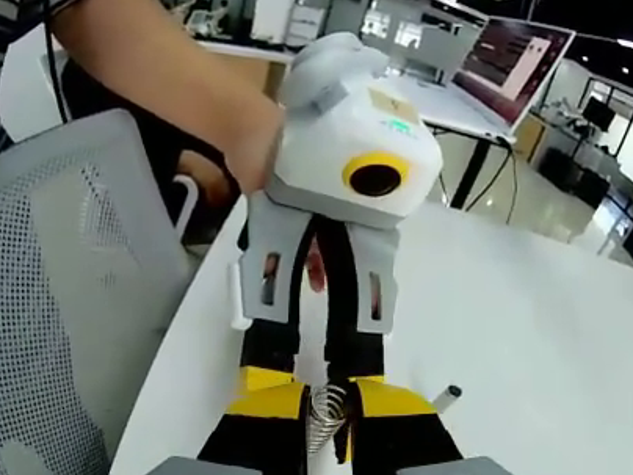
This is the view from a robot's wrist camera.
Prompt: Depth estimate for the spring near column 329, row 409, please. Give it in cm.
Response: approximately 11.7cm

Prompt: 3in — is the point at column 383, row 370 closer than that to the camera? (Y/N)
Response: N

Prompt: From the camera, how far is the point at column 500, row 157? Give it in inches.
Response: approximately 151.9in

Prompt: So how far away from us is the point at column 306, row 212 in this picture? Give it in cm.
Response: approximately 17.3cm

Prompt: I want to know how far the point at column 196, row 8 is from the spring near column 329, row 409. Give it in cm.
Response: approximately 614.5cm

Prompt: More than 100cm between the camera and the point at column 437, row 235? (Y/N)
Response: N

